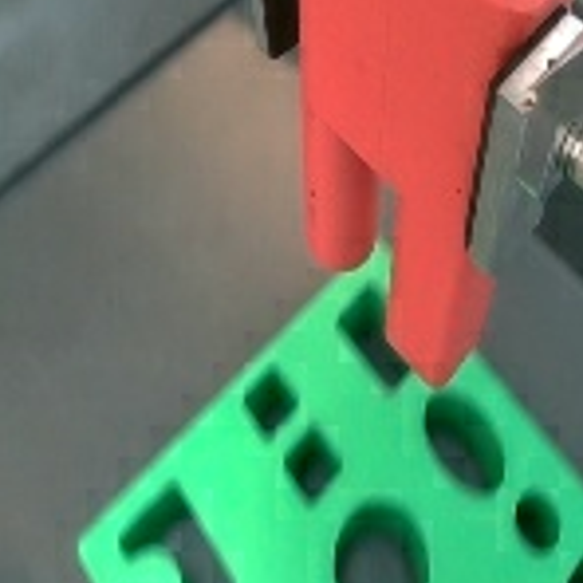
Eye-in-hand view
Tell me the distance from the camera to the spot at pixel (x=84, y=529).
Approximately 40.9 cm.
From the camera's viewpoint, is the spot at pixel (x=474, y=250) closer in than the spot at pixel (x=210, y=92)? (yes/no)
Yes.
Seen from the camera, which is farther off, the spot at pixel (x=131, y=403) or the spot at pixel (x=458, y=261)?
The spot at pixel (x=131, y=403).
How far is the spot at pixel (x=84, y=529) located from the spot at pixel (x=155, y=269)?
Approximately 14.5 cm.
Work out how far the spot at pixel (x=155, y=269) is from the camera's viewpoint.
Approximately 47.8 cm.
